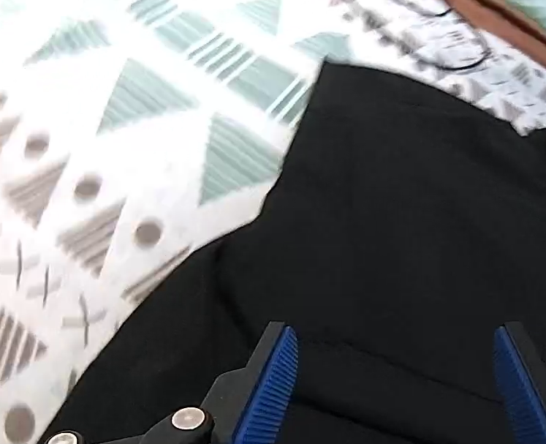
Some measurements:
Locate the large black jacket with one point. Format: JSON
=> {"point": [447, 233]}
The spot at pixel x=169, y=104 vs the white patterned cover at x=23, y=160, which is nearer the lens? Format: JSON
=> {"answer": "white patterned cover at x=23, y=160"}
